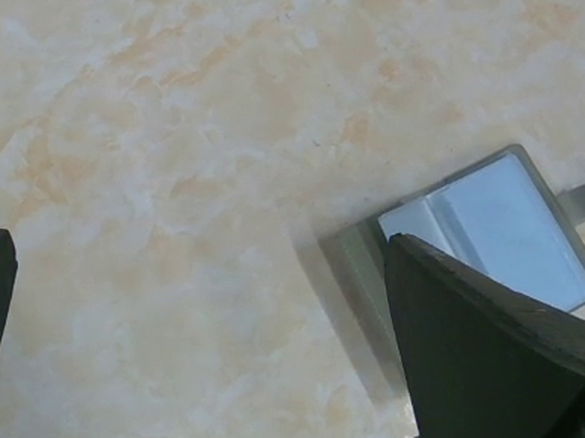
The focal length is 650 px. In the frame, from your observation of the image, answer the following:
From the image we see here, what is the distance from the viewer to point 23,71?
36.9 cm

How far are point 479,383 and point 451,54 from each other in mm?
368

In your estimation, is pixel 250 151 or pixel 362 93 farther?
pixel 362 93

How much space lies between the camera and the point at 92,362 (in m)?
0.349

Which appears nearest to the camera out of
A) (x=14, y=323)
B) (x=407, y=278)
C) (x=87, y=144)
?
(x=407, y=278)

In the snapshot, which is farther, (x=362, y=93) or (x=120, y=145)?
(x=362, y=93)

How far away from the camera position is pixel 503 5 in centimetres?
45.8

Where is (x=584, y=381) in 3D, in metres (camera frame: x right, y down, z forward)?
(0.032, 0.018, 0.079)

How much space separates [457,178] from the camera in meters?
0.418

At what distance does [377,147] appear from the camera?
415mm

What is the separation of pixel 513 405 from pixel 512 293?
0.069 feet

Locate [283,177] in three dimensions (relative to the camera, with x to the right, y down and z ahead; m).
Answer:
(-0.007, -0.026, 0.396)

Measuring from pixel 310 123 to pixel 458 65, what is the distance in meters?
0.112

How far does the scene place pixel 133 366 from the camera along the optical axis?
0.354 metres

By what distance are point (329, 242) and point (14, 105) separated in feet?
0.677

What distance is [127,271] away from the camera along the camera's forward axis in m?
0.363

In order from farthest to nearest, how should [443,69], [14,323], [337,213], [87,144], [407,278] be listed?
[443,69]
[337,213]
[87,144]
[14,323]
[407,278]

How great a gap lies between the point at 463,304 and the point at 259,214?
281 mm

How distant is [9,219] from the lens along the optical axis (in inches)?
13.84

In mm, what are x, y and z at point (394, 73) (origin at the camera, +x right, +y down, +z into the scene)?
(64, -95, 428)

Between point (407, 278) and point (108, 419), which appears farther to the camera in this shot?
point (108, 419)

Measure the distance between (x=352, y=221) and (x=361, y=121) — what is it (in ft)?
0.213

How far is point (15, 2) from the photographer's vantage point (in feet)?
1.233
